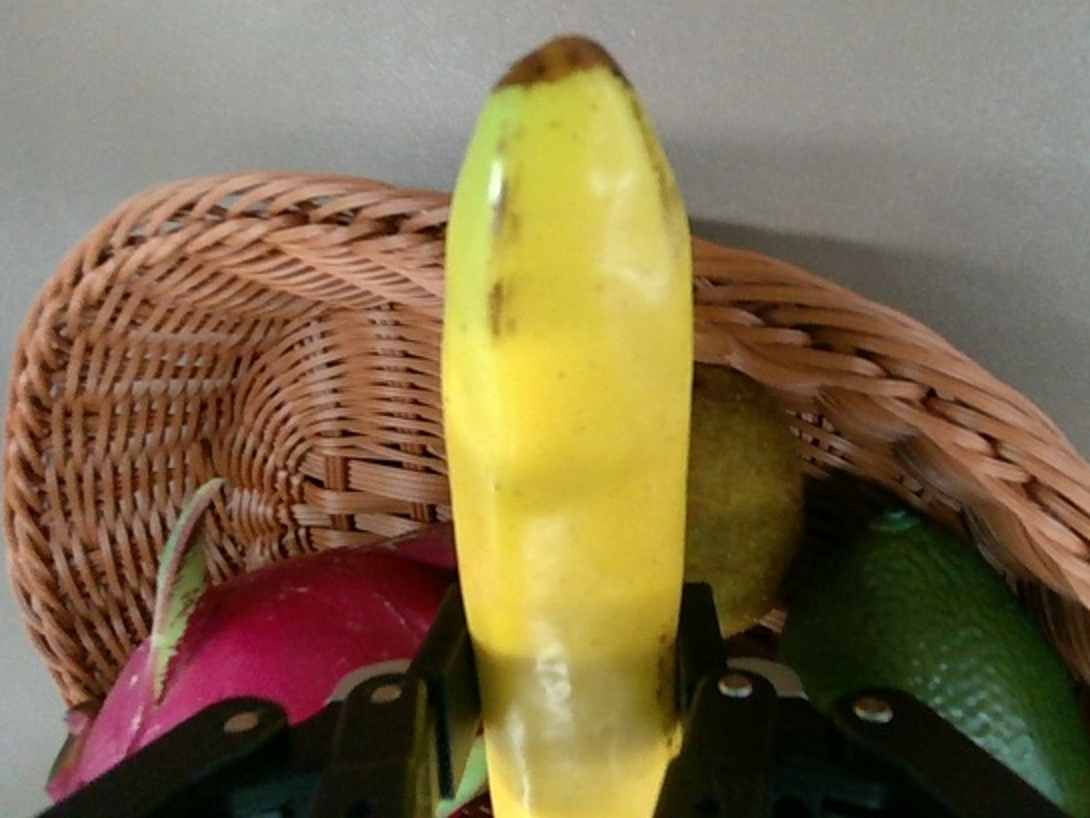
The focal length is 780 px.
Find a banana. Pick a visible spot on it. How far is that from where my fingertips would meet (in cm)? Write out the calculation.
Where the fingertips would meet: pixel (580, 623), depth: about 16.4 cm
Banana: pixel (569, 461), depth: about 11.1 cm
Forward = object depth - fingertip depth = 11.1 - 16.4 = -5.3 cm
Right of the fingertips: about 0.2 cm
Down from the fingertips: about -4.3 cm
Total distance = sqrt(forward^2 + right^2 + down^2) = sqrt((-5.3)^2 + 0.2^2 + (-4.3)^2) = 6.8 cm
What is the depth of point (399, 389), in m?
0.26
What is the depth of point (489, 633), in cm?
12.6
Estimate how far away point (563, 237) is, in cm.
10.1
